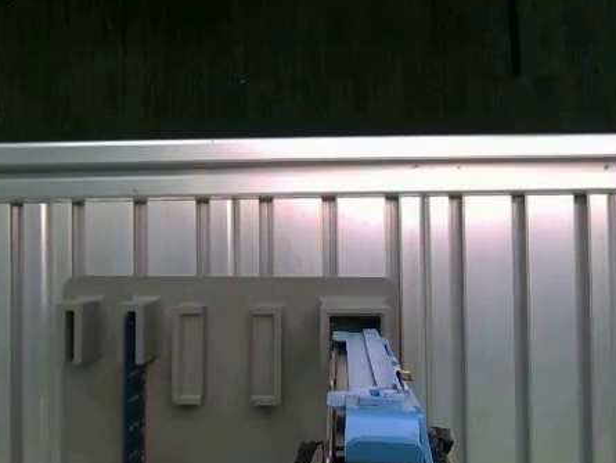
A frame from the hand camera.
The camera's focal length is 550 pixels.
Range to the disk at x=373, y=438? 124 millimeters
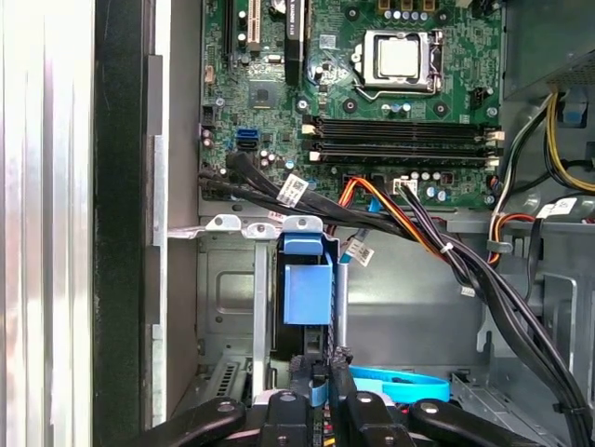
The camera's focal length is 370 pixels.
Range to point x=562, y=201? 235 millimeters
